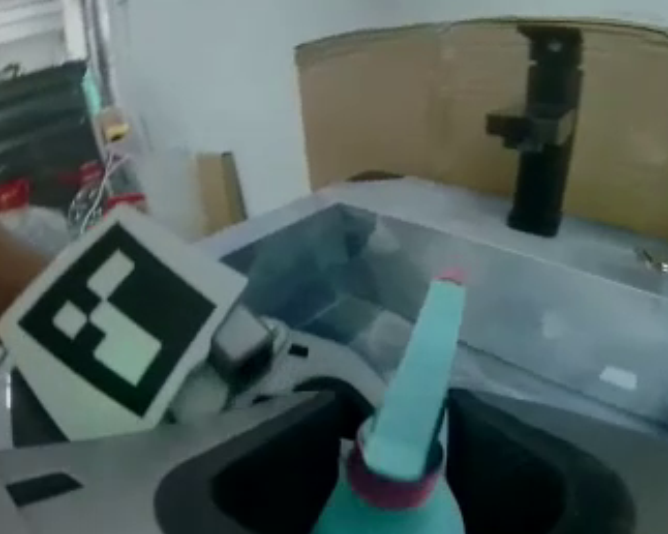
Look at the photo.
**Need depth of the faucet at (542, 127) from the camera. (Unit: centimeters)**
12.4 cm

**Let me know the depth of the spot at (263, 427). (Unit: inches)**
3.1 in

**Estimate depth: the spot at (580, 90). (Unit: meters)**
0.178 m

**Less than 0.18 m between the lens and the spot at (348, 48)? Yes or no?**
no

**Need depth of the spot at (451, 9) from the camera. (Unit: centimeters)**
29.8 cm

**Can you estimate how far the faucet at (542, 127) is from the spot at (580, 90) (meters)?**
0.129 m

